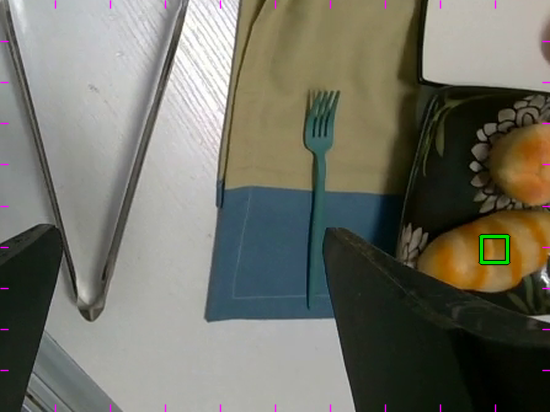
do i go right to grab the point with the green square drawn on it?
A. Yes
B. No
A. Yes

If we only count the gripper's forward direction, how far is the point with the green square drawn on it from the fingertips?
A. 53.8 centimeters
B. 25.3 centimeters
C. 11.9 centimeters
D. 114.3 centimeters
C. 11.9 centimeters

